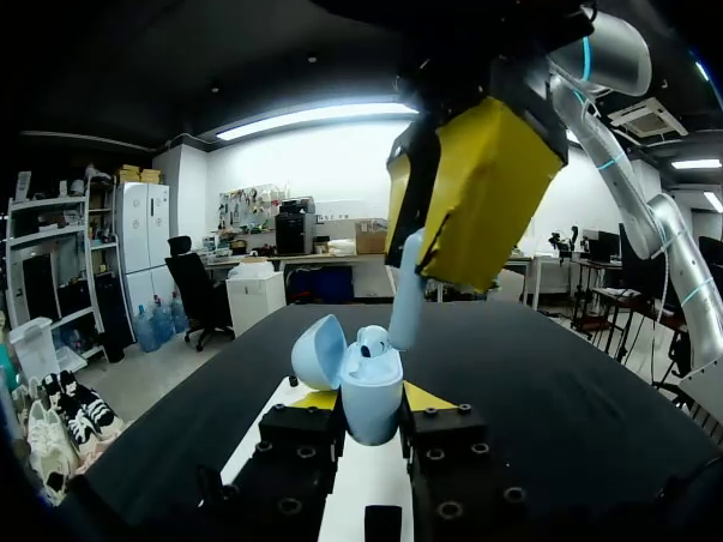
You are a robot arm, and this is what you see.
What's the spatial distance between the light-blue earbud case located at x=373, y=401 and pixel x=508, y=279, in cm?
Answer:
approximately 300 centimeters
Is it more than 20 centimeters from the camera to pixel x=357, y=355?
Answer:
no
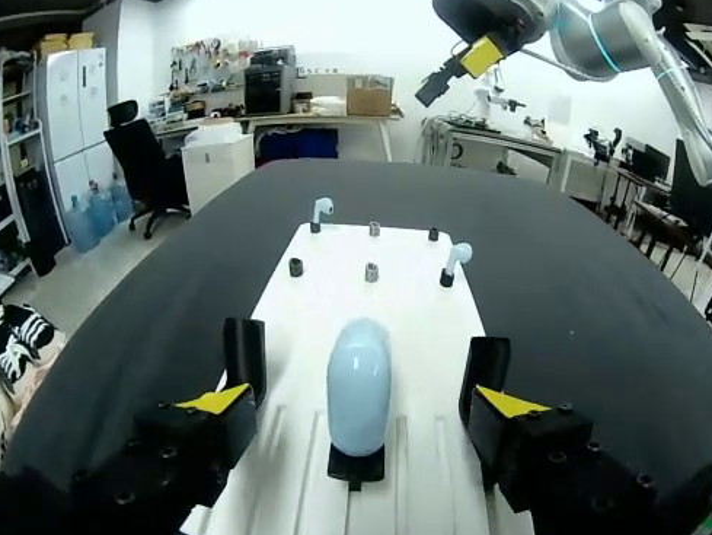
What's the spatial distance between the pale blue earbud case located at x=357, y=379 and pixel x=235, y=508, in cm?
Answer:
approximately 8 centimeters
Is it more than 30 centimeters from the camera to pixel x=156, y=344?
Answer:
no
